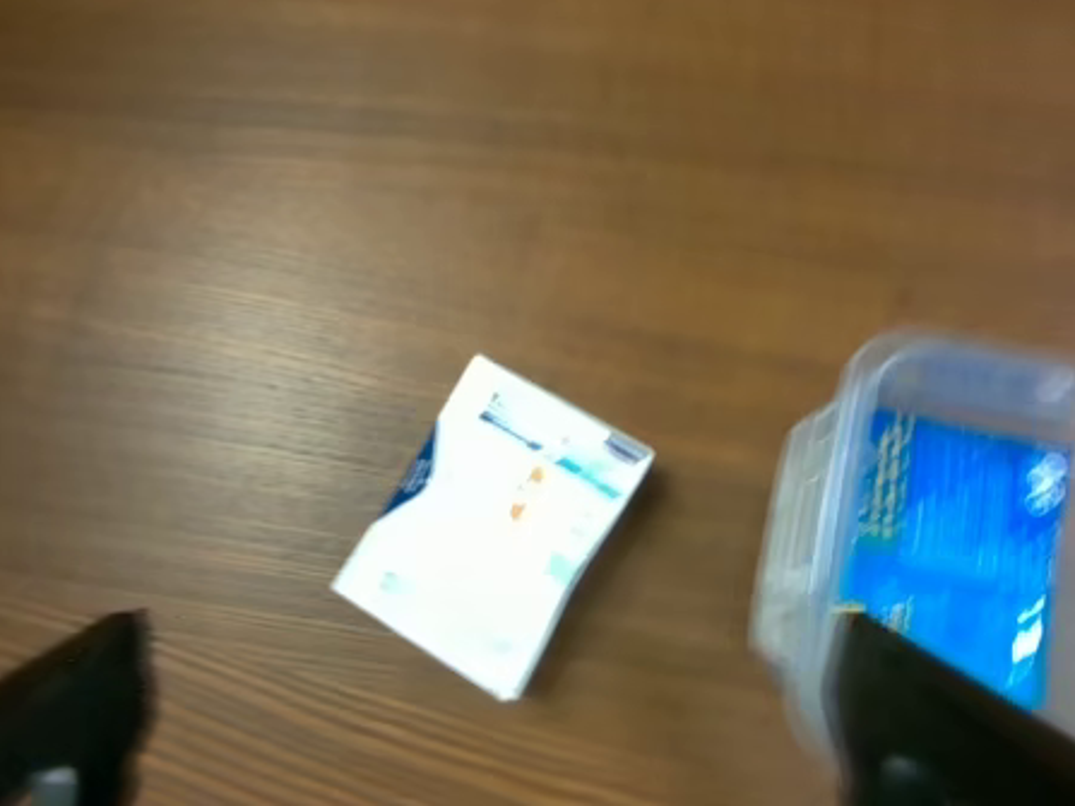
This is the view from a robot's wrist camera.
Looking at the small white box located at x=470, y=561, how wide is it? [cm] About 7 centimetres.
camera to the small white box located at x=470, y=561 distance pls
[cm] About 29 centimetres.
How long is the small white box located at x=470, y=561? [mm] About 108 millimetres.
